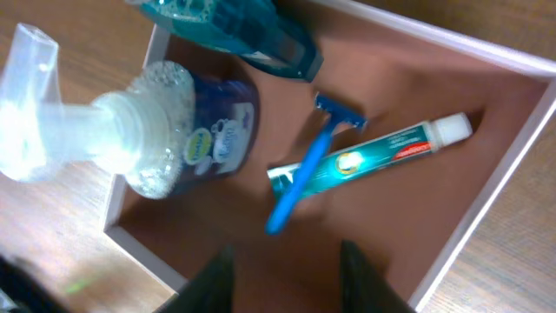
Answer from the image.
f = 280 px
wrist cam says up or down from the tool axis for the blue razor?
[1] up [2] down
1
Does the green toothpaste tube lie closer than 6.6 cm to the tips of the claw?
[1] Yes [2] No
2
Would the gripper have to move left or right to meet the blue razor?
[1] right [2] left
1
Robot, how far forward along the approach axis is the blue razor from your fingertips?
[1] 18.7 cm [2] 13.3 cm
2
